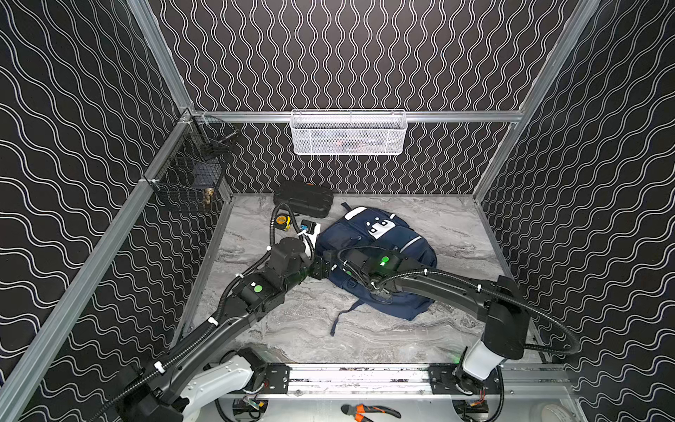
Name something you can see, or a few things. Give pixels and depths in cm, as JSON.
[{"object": "black zippered case", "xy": [315, 200], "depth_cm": 112.6}]
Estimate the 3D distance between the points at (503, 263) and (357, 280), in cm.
74.3
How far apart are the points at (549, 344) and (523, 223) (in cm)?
40.2
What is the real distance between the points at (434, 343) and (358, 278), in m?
0.389
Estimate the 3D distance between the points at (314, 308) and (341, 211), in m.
0.443
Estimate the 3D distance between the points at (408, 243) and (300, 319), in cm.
44.1
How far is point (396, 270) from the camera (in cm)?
55.2
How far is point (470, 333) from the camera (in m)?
0.845
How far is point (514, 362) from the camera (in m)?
0.794
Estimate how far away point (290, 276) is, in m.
0.553
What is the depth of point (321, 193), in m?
1.139
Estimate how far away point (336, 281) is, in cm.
88.2
